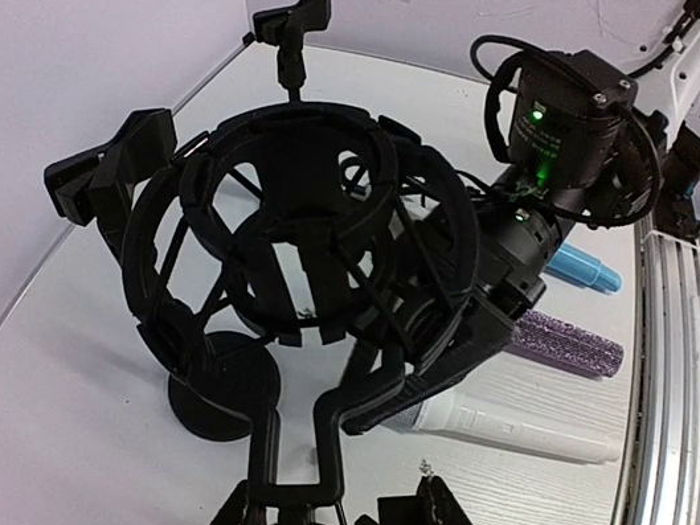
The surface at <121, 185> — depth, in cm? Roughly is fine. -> Depth: 19 cm.
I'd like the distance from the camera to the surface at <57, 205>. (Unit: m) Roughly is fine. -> Maybe 0.19 m.
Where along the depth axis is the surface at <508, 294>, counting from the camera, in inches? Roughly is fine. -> About 8 in.
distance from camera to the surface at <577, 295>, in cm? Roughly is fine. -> Depth: 47 cm.
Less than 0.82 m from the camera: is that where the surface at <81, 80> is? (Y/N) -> Y.
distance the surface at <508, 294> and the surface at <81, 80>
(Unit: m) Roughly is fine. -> Somewhere around 0.58 m.
